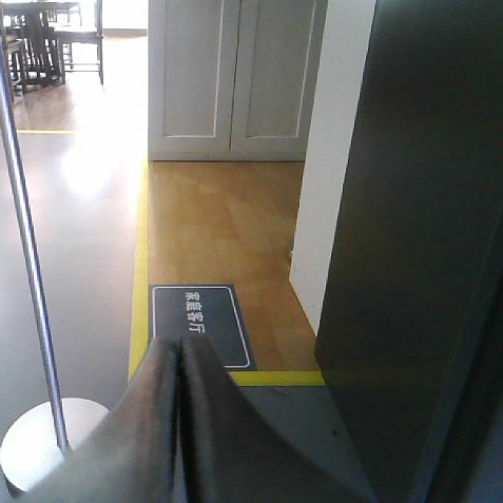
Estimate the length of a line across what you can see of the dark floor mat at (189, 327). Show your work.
True span: about 29.4 cm
Endpoints: (151, 327), (244, 327)
Span in pixels = 244 - 151 = 93 px
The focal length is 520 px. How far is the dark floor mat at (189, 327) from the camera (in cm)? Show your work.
Distance = focal length * true span / span in pixels = 520 * 29.4 / 93 = 164.4 cm
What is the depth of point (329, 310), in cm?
135.3
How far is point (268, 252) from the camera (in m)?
2.063
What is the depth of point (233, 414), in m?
0.081
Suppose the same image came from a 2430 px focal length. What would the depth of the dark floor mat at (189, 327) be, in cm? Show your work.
Distance = focal length * true span / span in pixels = 2430 * 29.4 / 93 = 768.2 cm
